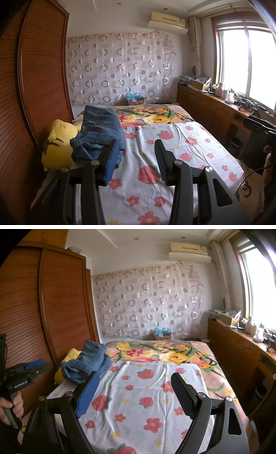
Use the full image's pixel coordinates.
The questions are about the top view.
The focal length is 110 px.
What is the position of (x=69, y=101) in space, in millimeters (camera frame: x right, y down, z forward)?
(-818, -168, 1089)

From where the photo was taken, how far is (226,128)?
42.14 inches

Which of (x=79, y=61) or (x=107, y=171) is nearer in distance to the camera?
(x=107, y=171)

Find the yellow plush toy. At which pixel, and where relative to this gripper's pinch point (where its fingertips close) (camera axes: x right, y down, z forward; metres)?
(57, 144), offset (-0.445, 0.127, 0.326)

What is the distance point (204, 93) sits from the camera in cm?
148.4

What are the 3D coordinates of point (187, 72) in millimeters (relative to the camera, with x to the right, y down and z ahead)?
(1152, -972, 2125)

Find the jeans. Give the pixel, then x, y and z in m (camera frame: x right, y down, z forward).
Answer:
(99, 131), at (-0.132, 0.058, 0.350)

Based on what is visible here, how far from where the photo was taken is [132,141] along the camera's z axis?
45.5 cm

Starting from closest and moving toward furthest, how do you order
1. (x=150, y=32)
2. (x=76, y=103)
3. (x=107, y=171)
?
(x=107, y=171) → (x=150, y=32) → (x=76, y=103)

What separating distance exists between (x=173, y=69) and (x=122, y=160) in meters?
2.178

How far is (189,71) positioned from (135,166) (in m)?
2.461

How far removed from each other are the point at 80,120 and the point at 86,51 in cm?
137.9

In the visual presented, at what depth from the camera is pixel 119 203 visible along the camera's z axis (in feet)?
0.682

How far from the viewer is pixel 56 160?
0.402 meters

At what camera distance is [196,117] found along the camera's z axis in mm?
1737

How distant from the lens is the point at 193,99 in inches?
69.47

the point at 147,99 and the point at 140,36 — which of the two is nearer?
the point at 140,36

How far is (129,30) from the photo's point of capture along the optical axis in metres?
1.544

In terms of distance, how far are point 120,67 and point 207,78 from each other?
5.606 feet

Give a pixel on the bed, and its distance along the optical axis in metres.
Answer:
(172, 138), 0.471 metres
